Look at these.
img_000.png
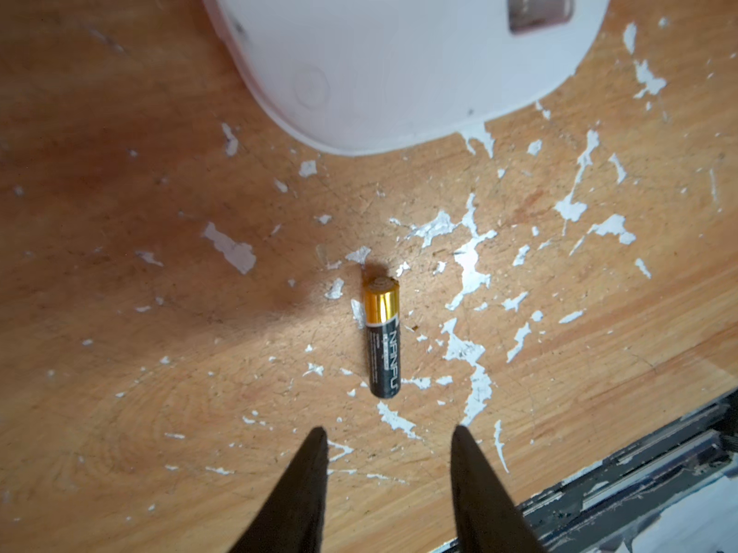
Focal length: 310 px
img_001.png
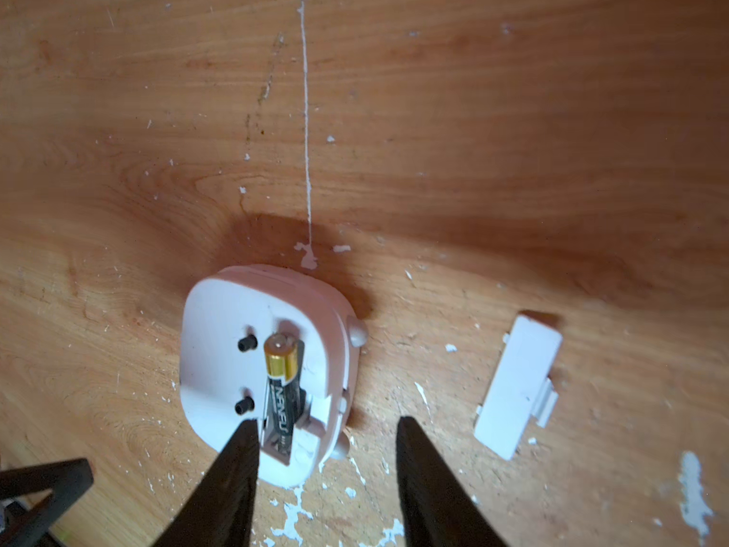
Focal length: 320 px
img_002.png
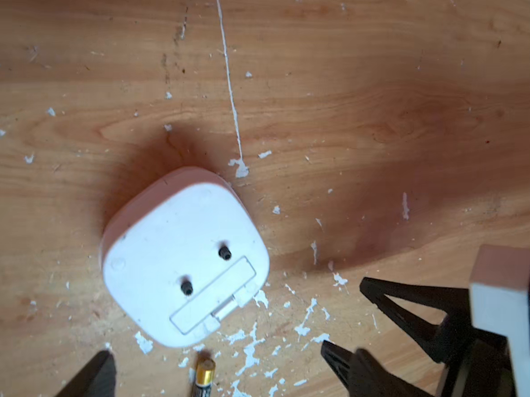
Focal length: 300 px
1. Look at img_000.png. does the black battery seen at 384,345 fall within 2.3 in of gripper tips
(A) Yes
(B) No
A
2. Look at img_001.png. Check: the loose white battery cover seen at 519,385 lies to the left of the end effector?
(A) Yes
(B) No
B
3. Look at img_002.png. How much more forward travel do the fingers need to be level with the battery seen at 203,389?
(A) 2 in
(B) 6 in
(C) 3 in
C
